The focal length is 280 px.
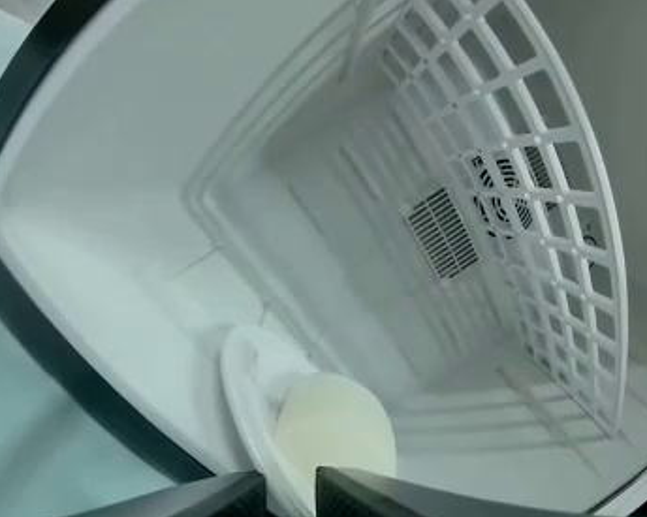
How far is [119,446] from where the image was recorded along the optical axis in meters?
0.097

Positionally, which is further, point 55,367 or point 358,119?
point 358,119

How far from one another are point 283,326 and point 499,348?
10.49 inches

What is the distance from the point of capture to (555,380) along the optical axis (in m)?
0.235

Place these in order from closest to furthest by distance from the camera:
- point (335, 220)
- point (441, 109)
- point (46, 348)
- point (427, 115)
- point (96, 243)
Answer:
1. point (46, 348)
2. point (96, 243)
3. point (441, 109)
4. point (427, 115)
5. point (335, 220)

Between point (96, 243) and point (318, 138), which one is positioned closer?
point (96, 243)

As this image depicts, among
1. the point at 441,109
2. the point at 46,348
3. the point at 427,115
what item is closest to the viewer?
the point at 46,348

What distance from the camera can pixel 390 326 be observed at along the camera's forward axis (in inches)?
11.87

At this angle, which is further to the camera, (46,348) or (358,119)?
(358,119)

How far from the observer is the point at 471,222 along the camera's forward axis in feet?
0.916

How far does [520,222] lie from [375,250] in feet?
0.433

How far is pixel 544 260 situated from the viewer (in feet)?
0.608

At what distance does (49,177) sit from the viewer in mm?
81

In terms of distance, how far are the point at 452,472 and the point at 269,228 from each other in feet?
0.992

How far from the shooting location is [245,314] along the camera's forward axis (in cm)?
18.8

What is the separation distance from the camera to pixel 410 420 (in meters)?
0.305

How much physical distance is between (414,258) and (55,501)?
0.324 meters

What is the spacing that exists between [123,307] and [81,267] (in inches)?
0.93

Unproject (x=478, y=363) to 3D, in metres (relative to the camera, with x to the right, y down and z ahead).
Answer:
(0.193, 0.120, 0.311)

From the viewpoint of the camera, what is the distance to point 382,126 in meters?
0.262

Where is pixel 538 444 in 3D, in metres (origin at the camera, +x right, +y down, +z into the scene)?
(0.206, 0.157, 0.194)

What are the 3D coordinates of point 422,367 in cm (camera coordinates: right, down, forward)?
(12.0, 12.5, 31.4)

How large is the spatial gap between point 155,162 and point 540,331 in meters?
0.336
